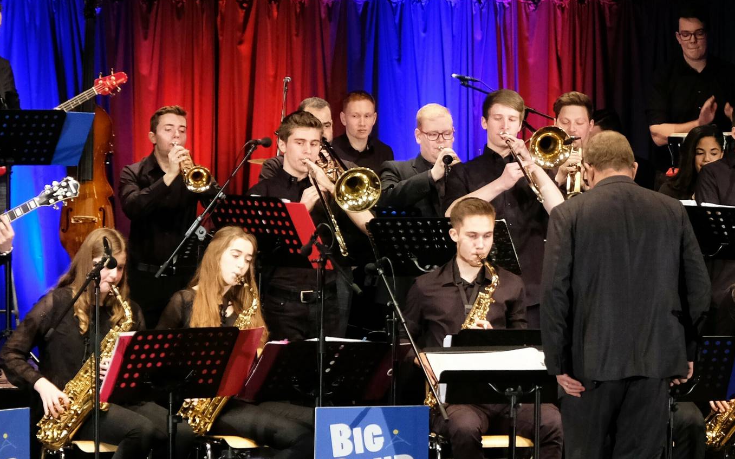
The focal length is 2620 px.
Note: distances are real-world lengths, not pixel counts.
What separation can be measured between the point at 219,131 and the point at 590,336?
29.3 feet

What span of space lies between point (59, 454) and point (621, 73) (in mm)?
7496

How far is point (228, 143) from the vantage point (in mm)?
18320

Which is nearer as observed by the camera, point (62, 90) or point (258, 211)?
point (258, 211)

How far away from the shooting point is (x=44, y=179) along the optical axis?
59.4 ft

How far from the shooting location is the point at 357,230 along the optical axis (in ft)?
46.8

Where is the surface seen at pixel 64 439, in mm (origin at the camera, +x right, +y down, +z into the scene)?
(-1383, 962, 12011)

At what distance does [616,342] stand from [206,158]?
8.91m

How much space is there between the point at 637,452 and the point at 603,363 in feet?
1.32

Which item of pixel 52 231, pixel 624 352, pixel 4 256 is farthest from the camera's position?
pixel 52 231

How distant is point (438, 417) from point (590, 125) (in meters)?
3.84

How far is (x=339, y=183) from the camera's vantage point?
13504 millimetres

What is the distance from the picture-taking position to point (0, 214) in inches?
569

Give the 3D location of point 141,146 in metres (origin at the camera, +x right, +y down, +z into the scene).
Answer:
(-1.56, -0.57, 18.18)

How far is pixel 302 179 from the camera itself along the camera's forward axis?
14.4 m

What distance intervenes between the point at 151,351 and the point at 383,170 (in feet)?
15.1

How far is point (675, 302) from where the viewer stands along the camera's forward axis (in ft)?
31.9

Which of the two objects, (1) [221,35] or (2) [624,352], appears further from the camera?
(1) [221,35]

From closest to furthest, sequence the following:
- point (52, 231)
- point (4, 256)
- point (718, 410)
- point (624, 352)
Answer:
point (624, 352) → point (718, 410) → point (4, 256) → point (52, 231)

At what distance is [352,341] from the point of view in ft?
38.3

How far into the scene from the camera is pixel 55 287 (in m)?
12.7

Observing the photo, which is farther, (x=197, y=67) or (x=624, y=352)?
(x=197, y=67)

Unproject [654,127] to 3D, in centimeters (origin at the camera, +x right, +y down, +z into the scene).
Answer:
(191, -68, 1745)
